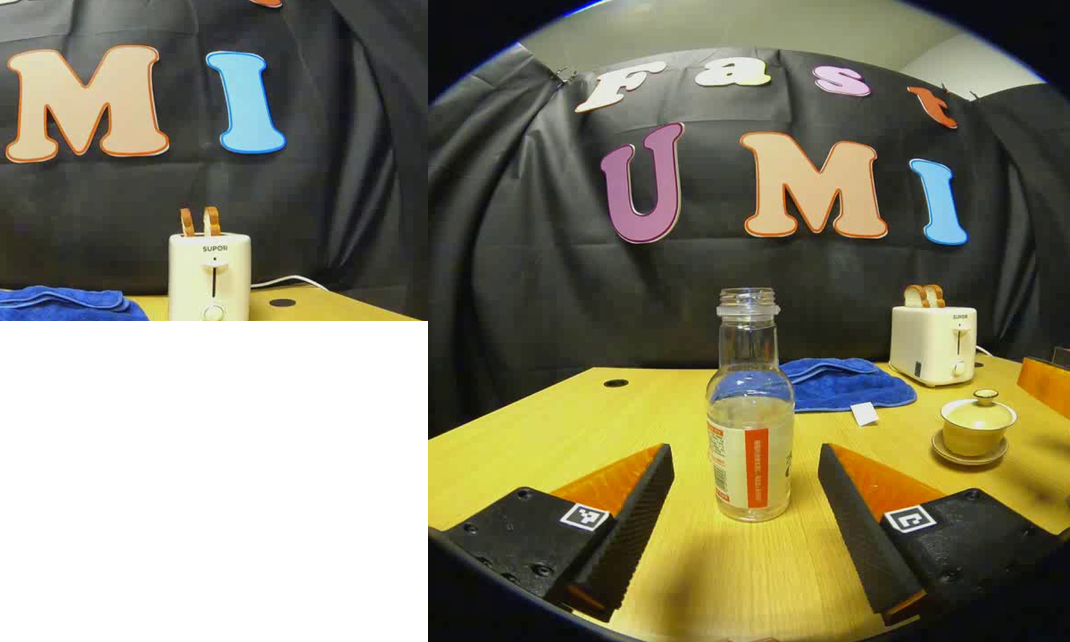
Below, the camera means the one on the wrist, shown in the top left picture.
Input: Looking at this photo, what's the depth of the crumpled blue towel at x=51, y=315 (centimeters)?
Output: 36.4 cm from the camera.
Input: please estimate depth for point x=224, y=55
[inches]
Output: About 30.2 in.
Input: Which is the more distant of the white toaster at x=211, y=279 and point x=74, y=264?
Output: That would be point x=74, y=264.
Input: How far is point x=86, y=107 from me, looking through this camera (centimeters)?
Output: Point x=86, y=107 sits about 62.1 cm away.
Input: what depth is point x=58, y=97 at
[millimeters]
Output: Maybe 606 mm.
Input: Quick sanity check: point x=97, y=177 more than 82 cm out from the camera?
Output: Nope
